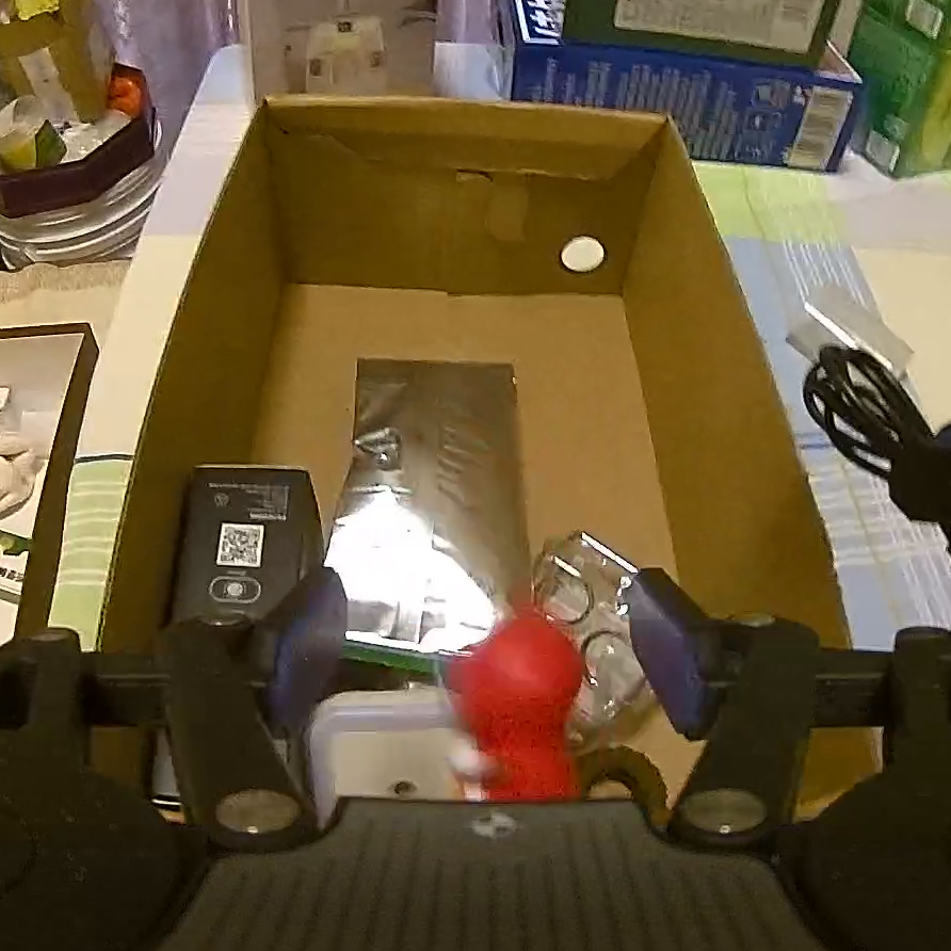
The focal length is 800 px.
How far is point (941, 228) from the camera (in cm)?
58.4
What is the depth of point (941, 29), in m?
0.512
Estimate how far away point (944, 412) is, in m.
0.452
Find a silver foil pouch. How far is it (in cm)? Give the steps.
Pixel: (426, 541)
Opposite edges: (336, 513), (524, 513)
Apparent size = 524 - 336 = 188 px
Actual size ~ 7.9 cm
Depth = focal length * actual size / apparent size = 800 * 7.9 / 188 = 33.6 cm
